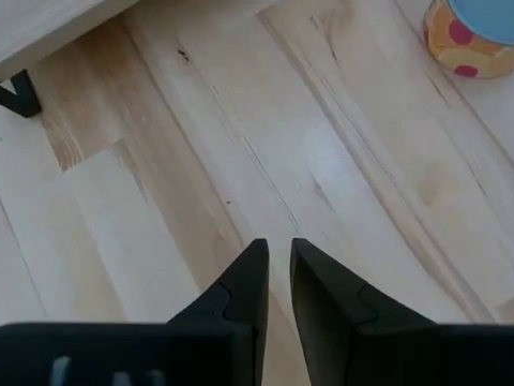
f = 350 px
(1) Estimate the left/right move needed to align the gripper with the can seen at [486, 35]. Use inches.
Solution: Roughly 4.2 inches right for the can seen at [486, 35].
(2) Which direction along the image's vertical axis must the gripper shift to point at the can seen at [486, 35]?
Solution: Up from the camera's view.
(3) If we only count the gripper's forward direction, how far is the can seen at [486, 35] from the fingertips, in inches?
Solution: About 3.5 inches along the axis.
